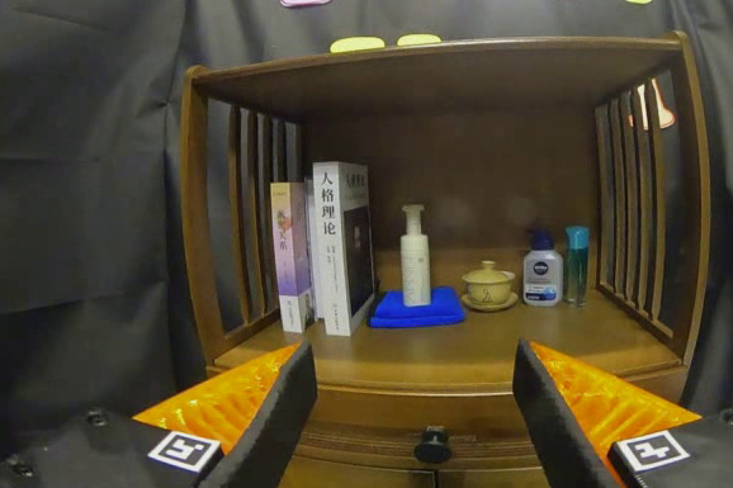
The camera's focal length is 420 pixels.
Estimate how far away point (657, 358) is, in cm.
36.7
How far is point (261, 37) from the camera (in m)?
1.193
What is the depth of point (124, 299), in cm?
75.3
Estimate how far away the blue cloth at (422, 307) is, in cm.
60.6
